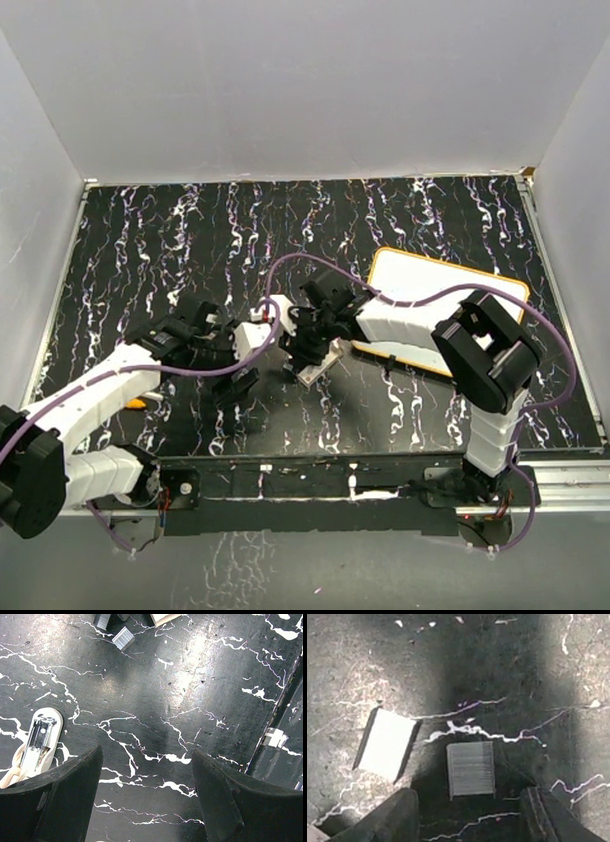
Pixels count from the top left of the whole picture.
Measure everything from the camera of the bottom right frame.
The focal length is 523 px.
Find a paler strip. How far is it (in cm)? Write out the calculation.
Location: (388, 743)
Edges: (375, 774), (397, 714)
Size in the image = √((397 − 375)² + (774 − 714)²) = 64 px
Physical size ≈ 1.9 cm
Depth = focal length × physical size / size in the image = 523 × 1.9 / 64 = 15.5 cm
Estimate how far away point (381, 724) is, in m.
0.150
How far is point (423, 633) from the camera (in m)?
0.145
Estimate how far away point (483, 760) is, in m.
0.151
